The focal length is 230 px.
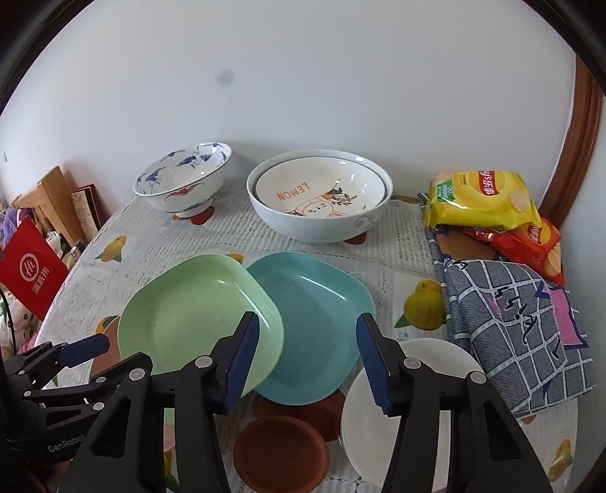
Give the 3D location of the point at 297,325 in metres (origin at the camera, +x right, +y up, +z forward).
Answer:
(-0.010, -0.067, 0.227)

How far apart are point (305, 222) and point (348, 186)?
0.514 feet

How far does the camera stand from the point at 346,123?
1.130 ft

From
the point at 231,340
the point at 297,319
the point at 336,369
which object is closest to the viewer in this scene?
the point at 231,340

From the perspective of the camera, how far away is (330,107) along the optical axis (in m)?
0.328

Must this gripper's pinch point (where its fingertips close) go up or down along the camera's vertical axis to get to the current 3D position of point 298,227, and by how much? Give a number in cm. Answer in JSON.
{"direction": "up", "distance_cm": 7.0}

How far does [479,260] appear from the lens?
0.226m

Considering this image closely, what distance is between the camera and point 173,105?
13.45 inches

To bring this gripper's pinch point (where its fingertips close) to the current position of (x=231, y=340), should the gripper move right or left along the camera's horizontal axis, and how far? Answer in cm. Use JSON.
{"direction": "left", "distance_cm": 3.2}

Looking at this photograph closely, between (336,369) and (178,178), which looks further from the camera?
(178,178)

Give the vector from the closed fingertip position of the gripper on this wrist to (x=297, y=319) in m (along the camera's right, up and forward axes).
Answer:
(-0.012, -0.025, 0.102)

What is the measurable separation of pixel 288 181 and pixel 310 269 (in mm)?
178

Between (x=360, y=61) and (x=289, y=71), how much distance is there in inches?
4.56

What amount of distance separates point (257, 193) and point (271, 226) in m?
0.054

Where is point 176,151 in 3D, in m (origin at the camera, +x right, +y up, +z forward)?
(-0.258, 0.211, 0.374)

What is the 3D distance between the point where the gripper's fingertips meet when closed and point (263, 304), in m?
0.066

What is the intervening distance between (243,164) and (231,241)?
19.8 centimetres

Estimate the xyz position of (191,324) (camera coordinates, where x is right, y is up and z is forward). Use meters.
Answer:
(-0.108, -0.061, 0.192)

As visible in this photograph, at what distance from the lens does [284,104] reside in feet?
1.099

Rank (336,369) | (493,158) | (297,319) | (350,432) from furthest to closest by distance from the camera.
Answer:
(493,158)
(297,319)
(336,369)
(350,432)

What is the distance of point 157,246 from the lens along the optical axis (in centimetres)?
31.3

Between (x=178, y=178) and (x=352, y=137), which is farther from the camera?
(x=178, y=178)

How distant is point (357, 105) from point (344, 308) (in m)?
0.316

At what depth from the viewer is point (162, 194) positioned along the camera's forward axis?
0.270 m

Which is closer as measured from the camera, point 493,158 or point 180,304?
point 180,304

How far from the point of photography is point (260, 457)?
13.2cm

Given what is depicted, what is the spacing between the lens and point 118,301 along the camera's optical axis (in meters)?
0.243
